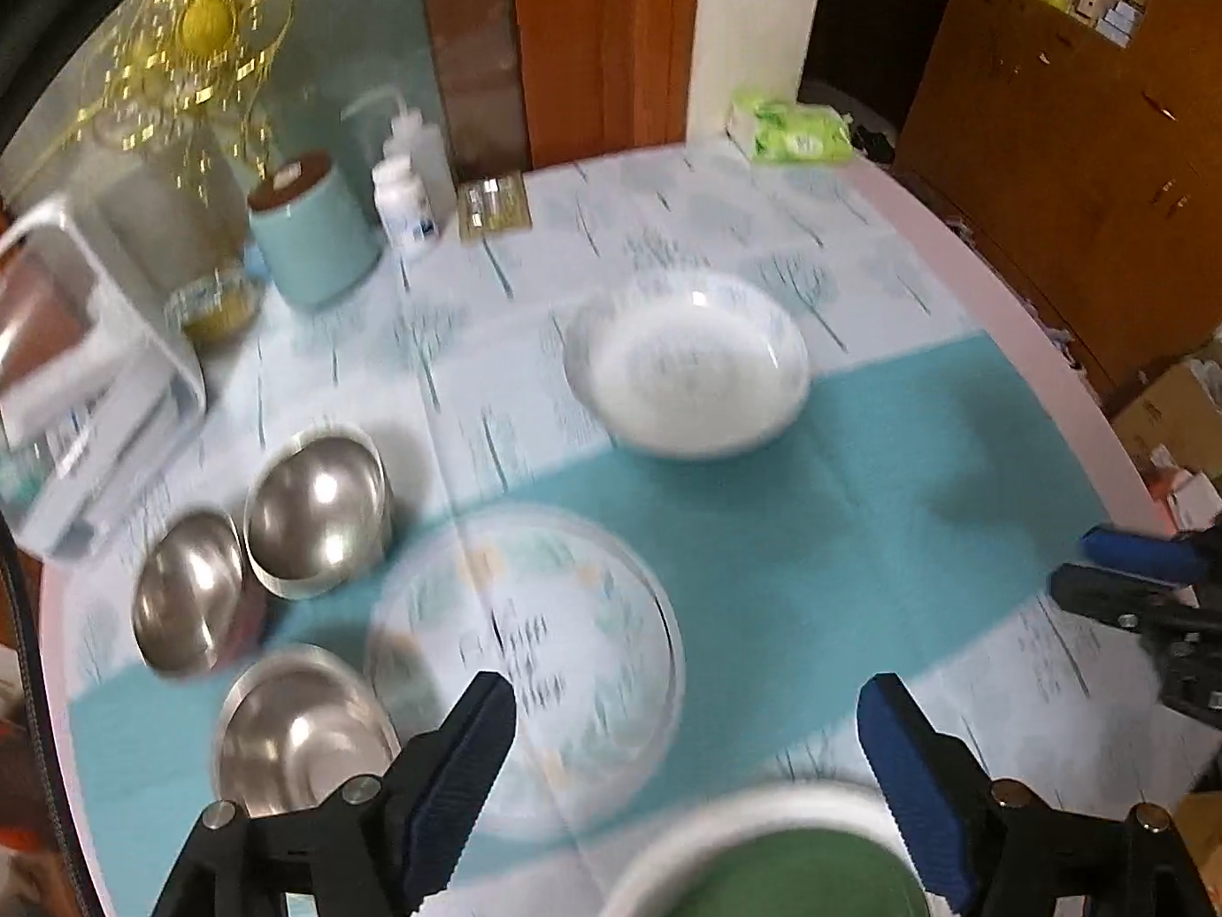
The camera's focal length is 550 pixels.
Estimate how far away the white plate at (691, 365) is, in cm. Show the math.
Actual size ≈ 17.8 cm
Edges: (564, 364), (809, 364)
Apparent size = 809 - 564 = 245 px
Depth = focal length * actual size / apparent size = 550 * 17.8 / 245 = 40.0 cm
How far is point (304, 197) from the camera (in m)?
0.307
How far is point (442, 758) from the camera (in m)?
0.081
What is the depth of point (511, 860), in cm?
26.9
